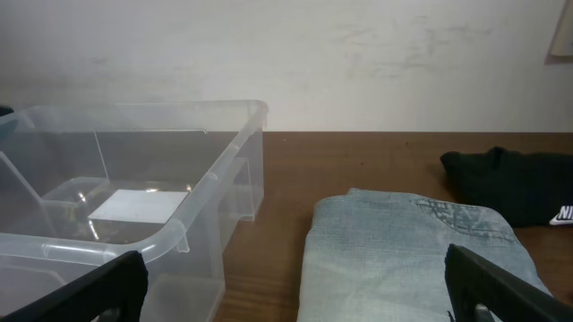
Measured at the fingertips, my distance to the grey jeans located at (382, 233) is twenty centimetres.
